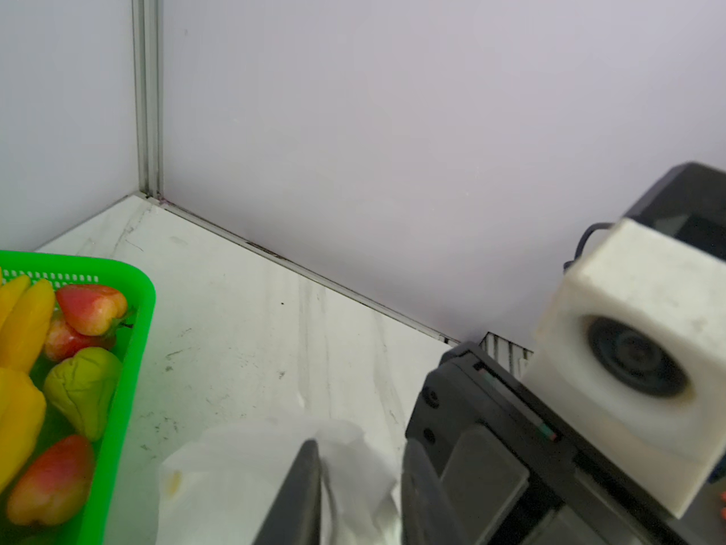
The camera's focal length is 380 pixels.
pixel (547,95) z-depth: 51.2 centimeters.
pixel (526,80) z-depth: 50.8 centimeters.
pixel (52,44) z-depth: 48.7 centimeters.
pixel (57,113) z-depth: 53.5 centimeters.
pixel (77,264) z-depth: 46.1 centimeters.
